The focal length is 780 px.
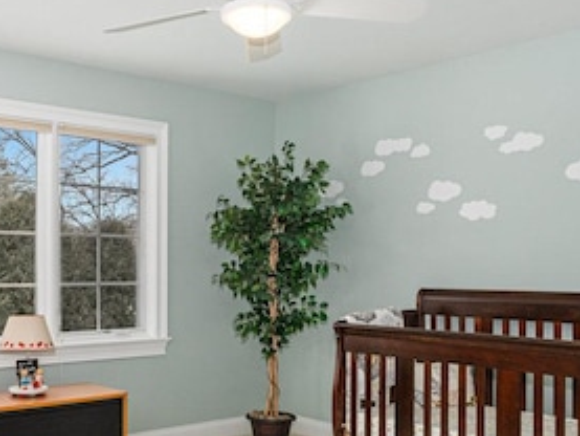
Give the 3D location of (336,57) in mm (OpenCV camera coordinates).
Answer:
(242, -892, 4533)

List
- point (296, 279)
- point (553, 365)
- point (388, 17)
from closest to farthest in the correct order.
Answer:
point (388, 17)
point (553, 365)
point (296, 279)

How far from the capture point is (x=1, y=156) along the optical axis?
167 inches

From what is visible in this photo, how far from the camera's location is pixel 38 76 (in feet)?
14.2

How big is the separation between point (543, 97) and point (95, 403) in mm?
2816

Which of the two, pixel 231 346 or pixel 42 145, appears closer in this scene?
pixel 42 145

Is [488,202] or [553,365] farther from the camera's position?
[488,202]

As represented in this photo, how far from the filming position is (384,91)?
16.5 ft

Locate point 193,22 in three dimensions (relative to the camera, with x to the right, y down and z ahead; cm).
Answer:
(-47, -93, 376)

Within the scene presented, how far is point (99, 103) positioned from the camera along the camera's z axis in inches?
181

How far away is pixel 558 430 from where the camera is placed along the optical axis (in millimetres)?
3217

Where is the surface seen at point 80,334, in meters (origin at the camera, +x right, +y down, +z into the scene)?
(-1.25, 0.69, 4.52)

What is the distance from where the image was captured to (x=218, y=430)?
5133mm

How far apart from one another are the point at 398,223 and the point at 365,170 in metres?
0.42

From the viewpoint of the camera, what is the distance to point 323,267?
4.97 meters

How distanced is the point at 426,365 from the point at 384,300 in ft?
4.27

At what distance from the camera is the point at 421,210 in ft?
15.8

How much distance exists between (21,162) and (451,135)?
2.47 m

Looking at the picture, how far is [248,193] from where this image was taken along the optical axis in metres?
4.89

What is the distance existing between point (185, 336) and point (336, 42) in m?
2.05

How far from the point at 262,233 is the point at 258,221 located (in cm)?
8

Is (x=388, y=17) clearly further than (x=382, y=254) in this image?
No

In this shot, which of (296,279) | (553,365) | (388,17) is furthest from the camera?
(296,279)
